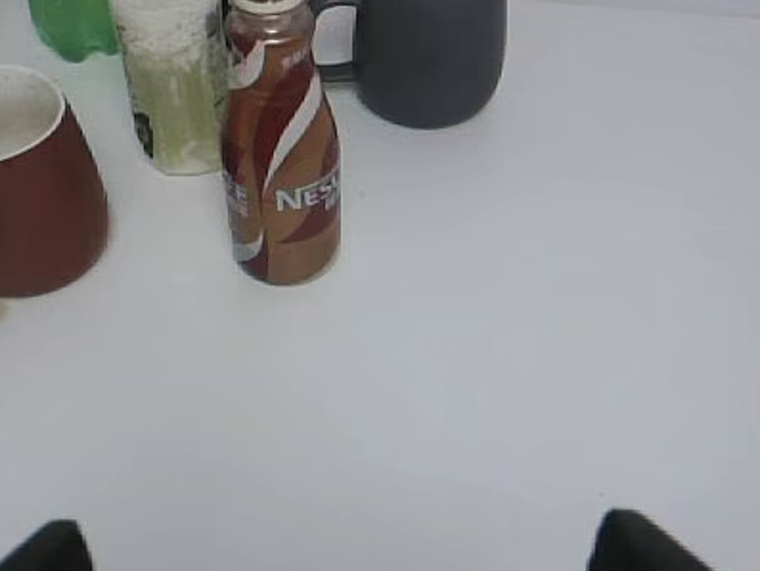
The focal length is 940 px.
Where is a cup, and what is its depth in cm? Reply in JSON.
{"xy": [48, 209], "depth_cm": 43.5}
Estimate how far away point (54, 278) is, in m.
0.46
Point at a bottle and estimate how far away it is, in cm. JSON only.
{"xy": [282, 142], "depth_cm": 40.7}
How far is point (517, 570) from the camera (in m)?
0.38
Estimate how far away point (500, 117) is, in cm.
55.9
